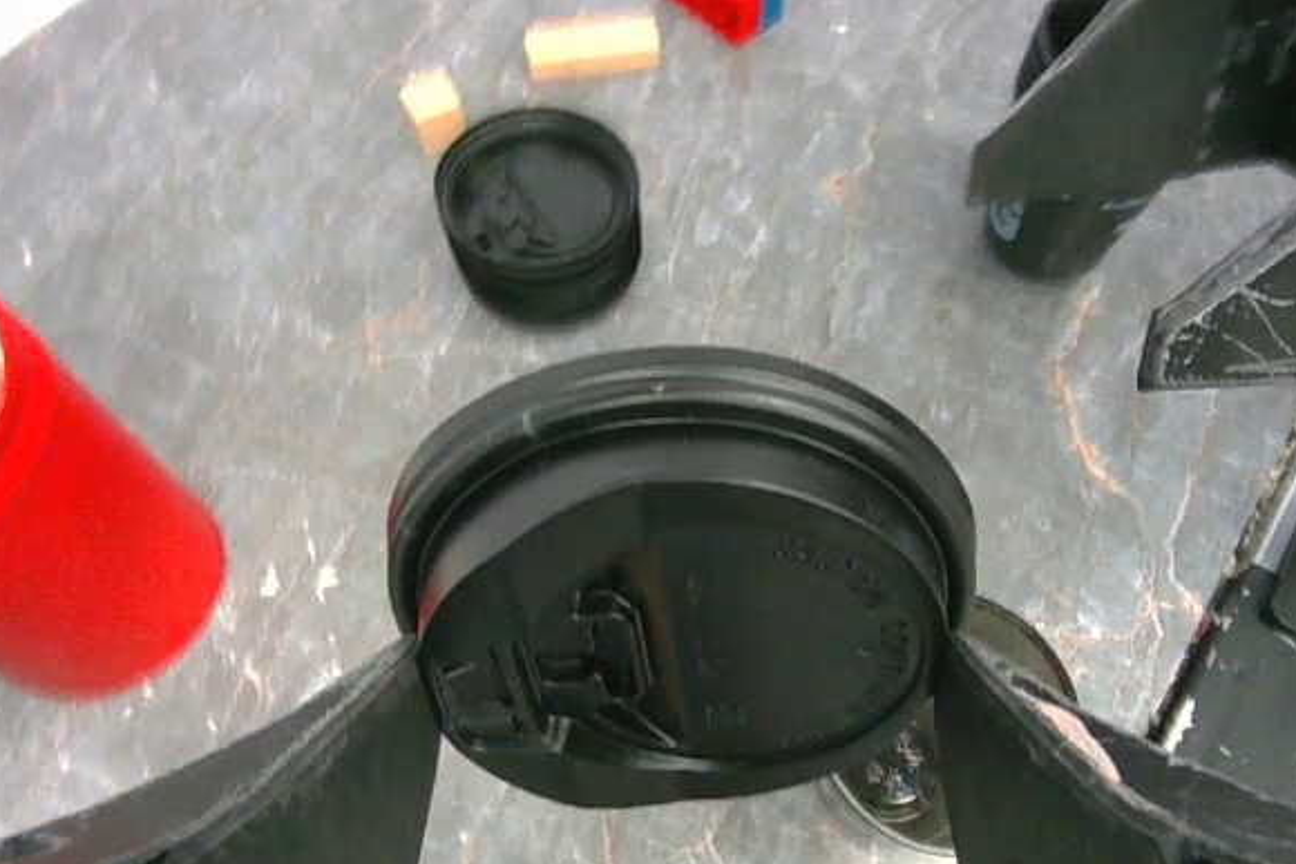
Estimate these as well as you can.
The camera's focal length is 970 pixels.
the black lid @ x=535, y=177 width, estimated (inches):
3.5
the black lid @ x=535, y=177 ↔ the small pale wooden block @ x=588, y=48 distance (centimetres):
14.2
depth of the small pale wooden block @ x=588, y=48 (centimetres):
54.1
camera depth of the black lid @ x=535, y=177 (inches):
17.7
